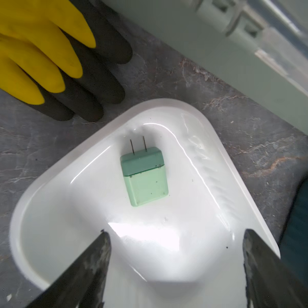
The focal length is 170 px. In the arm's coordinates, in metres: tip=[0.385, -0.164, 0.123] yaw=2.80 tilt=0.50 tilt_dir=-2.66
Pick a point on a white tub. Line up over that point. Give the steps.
White tub: at (37, 186)
Spot straight below the gripper: (145, 196)
Error right in the picture ≈ -0.073 m
Error up in the picture ≈ 0.029 m
Picture right, in the arm's axes = (cos(yaw), sin(yaw)) = (cos(2.80), sin(2.80)) = (-0.942, 0.335)
Picture up, in the arm's axes = (-sin(yaw), cos(yaw)) = (-0.335, -0.942)
Move = error right × picture right + error up × picture up = -0.073 × (-0.942, 0.335) + 0.029 × (-0.335, -0.942) = (0.059, -0.052) m
Target = tip + move = (0.385, -0.164) + (0.059, -0.052) = (0.444, -0.216) m
Length of the move = √(0.059² + (-0.052)²) = 0.079 m
Lined up before moving (within 0.02 m)? 0.079 ≥ 0.02, so no
